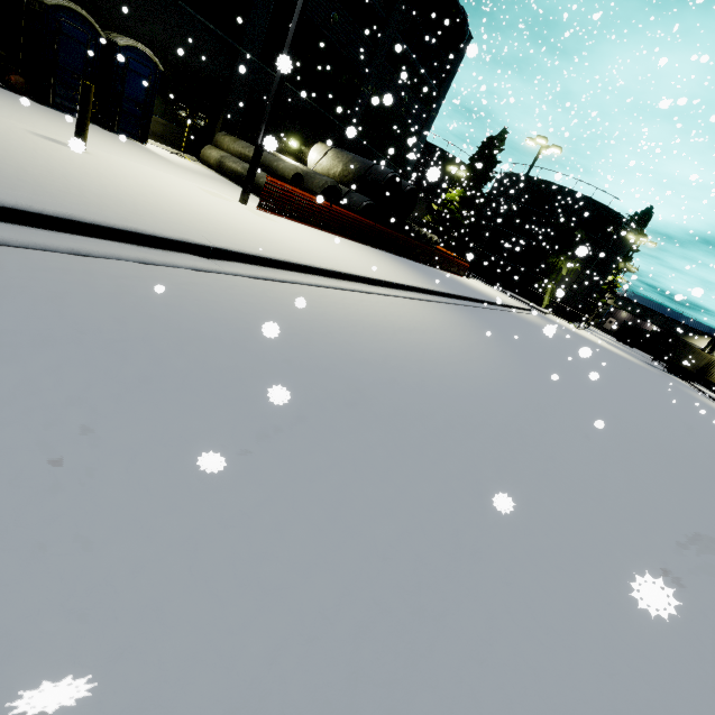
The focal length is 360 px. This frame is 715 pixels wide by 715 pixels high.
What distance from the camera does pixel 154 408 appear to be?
2.33 meters

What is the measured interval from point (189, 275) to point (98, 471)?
10.8ft

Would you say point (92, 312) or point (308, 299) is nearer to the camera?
point (92, 312)

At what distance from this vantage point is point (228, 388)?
2.85m

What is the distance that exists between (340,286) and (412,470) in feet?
16.7

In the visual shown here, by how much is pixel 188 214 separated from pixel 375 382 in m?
4.63

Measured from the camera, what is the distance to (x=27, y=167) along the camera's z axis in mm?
4638

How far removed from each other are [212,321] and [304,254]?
4376mm

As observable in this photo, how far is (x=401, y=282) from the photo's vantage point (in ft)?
33.2

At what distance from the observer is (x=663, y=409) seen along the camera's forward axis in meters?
13.1

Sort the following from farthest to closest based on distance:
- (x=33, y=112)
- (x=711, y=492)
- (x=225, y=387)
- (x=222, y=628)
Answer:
(x=33, y=112) > (x=711, y=492) > (x=225, y=387) > (x=222, y=628)

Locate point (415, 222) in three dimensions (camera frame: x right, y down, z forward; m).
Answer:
(8.45, -19.49, 51.92)

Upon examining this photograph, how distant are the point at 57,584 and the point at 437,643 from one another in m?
1.67

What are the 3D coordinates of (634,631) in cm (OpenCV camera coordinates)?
(188, 186, 245)

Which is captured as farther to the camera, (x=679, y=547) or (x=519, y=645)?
(x=679, y=547)

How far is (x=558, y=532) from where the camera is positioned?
3.09 m

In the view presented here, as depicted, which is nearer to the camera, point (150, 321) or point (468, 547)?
point (468, 547)

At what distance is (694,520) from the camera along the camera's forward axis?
15.5ft

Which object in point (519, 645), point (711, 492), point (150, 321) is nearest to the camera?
point (519, 645)

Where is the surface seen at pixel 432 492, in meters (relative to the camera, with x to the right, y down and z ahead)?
(0.59, 1.06, 2.83)

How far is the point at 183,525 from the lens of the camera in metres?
1.73

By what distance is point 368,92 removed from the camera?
73.0 feet

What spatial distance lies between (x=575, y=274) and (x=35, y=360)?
4847 cm
